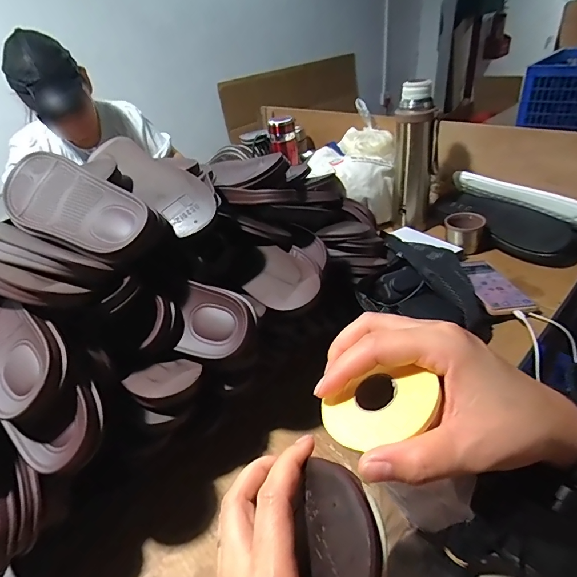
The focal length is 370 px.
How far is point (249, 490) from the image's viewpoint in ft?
0.74

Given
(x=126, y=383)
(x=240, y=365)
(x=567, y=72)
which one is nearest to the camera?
(x=126, y=383)

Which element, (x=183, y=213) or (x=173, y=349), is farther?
(x=183, y=213)

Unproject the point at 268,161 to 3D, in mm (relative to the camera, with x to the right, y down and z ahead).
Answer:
(-38, -246, 724)

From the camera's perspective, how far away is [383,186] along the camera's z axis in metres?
0.84

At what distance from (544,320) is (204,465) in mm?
530

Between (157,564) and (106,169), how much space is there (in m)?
0.45

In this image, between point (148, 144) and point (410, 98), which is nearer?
point (410, 98)

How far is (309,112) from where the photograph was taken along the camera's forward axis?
1.13m

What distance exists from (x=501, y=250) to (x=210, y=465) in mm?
655

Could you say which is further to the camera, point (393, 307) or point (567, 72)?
point (567, 72)

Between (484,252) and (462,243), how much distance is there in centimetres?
4.6

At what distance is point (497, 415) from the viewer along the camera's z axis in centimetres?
19.2

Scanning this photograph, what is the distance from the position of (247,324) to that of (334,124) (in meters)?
0.91

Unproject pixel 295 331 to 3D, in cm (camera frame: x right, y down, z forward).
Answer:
(0.9, 6.0, 52.6)

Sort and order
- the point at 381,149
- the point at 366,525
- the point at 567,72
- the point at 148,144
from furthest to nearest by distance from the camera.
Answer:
1. the point at 567,72
2. the point at 148,144
3. the point at 381,149
4. the point at 366,525

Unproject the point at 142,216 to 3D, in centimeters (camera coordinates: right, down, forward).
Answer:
(-15.4, -7.6, 39.5)

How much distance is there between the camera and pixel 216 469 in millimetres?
441

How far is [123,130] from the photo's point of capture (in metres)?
1.17

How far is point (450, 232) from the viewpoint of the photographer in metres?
0.74

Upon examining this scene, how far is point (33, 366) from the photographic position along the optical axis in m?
0.33

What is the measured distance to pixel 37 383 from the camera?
0.32 m

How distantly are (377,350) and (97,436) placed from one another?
0.837 ft
